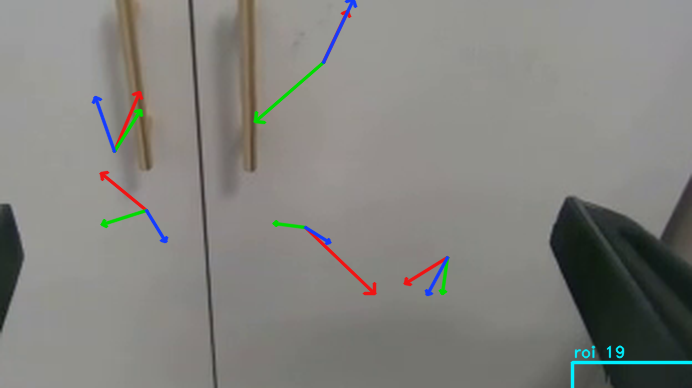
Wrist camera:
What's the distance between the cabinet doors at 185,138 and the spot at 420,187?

approximately 20.3 centimetres

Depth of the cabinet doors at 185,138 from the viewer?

approximately 57.3 centimetres

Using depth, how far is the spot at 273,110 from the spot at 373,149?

approximately 9.0 centimetres

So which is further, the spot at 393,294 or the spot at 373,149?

the spot at 393,294

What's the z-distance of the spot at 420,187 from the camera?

approximately 63.3 centimetres

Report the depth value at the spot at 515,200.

approximately 65.4 centimetres

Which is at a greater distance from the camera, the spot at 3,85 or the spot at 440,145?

the spot at 440,145

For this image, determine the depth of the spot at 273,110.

approximately 56.7 centimetres

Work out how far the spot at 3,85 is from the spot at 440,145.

approximately 34.4 centimetres

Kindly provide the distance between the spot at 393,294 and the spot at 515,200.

approximately 14.8 centimetres

